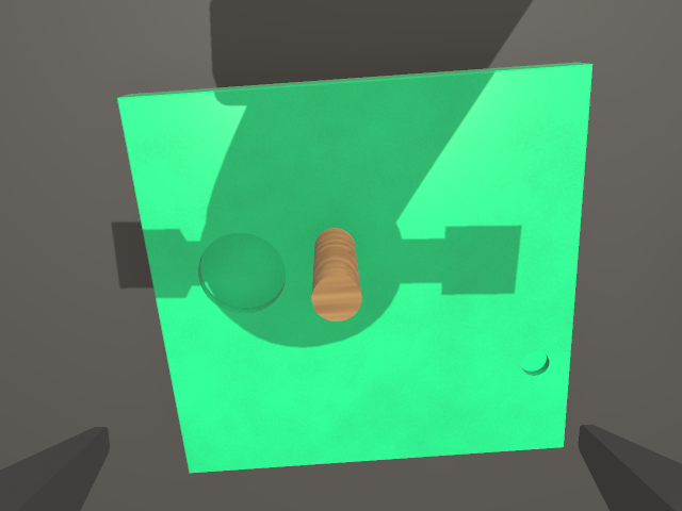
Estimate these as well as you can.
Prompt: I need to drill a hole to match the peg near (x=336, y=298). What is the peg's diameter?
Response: Approx. 1.5cm.

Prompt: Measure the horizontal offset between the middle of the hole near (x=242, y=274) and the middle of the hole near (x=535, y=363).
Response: Approx. 12.6cm.

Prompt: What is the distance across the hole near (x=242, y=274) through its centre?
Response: Approx. 3.4cm.

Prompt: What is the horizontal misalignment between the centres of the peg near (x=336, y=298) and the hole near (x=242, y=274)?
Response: Approx. 3.7cm.

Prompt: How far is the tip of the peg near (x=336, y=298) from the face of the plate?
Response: Approx. 4.7cm.

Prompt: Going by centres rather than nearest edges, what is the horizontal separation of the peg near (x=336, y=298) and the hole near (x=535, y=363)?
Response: Approx. 9.8cm.

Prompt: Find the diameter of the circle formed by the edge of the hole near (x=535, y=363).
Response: Approx. 1.1cm.

